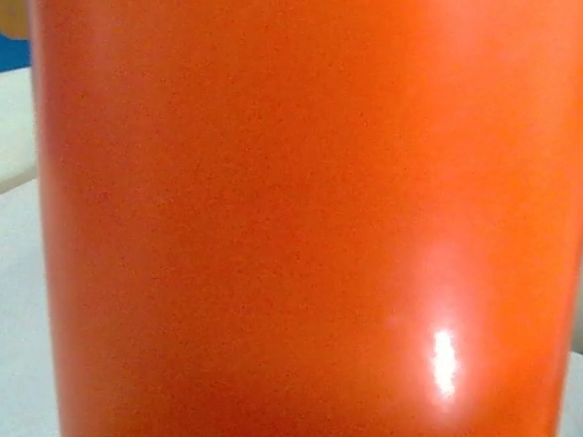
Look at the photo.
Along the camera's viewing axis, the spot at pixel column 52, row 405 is 36.2 centimeters out.
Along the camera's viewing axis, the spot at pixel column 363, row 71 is 4.5 centimeters out.
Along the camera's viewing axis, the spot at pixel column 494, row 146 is 4.7 centimeters out.
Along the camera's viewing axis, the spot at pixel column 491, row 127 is 4.6 centimeters out.
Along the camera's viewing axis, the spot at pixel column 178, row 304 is 4.8 centimeters out.
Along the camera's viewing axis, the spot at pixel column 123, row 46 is 4.7 centimeters out.
